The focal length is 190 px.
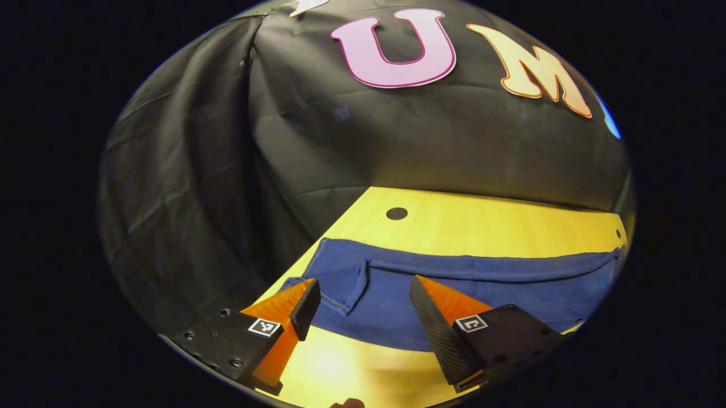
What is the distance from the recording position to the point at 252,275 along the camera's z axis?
0.59m

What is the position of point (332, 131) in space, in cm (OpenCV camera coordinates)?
(-9.2, -25.0, 48.1)

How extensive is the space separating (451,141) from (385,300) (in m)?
0.39

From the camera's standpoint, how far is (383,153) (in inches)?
18.39

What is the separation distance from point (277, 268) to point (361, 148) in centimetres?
67.1

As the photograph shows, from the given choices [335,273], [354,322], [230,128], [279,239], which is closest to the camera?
[354,322]

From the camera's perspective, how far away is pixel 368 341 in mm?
184

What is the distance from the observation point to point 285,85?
419mm

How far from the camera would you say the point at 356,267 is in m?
0.31

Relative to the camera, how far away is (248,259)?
0.59 metres

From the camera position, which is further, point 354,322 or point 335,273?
point 335,273

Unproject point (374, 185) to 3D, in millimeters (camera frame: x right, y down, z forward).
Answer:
(33, -78, 561)

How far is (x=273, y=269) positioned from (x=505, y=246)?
32.77 inches

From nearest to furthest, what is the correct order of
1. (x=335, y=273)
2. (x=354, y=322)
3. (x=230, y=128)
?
(x=354, y=322)
(x=335, y=273)
(x=230, y=128)

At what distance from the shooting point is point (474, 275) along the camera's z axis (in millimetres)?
233

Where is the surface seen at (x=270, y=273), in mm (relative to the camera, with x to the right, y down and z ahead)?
(-411, 329, 675)

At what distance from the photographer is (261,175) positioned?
2.079ft

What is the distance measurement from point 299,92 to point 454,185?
21.61 inches

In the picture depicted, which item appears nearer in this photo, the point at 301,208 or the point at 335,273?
the point at 335,273

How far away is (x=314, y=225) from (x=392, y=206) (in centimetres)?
38.9

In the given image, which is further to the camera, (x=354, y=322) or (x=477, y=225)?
(x=477, y=225)

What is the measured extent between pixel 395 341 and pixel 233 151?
755mm

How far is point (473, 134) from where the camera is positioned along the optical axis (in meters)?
0.32
